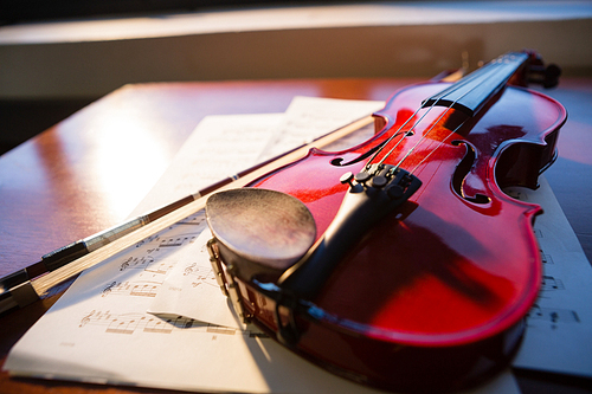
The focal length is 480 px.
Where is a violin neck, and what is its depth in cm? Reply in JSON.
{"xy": [478, 84], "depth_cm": 57.8}
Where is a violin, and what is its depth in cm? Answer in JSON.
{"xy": [401, 237], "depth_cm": 34.5}
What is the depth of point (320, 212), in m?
0.37
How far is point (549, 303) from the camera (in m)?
0.37
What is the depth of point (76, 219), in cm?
54.9
